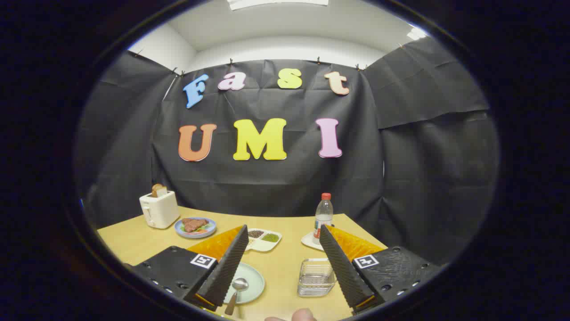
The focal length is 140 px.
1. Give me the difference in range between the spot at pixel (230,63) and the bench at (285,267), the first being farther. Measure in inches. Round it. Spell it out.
Twenty-five inches
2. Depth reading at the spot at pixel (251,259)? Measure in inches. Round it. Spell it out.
Thirteen inches
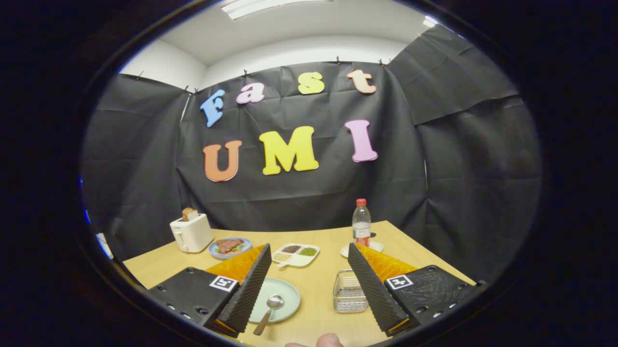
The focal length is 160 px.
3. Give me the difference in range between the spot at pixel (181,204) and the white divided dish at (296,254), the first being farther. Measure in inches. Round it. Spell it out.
Fifteen inches
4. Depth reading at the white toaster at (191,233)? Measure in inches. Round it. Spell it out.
Seventeen inches
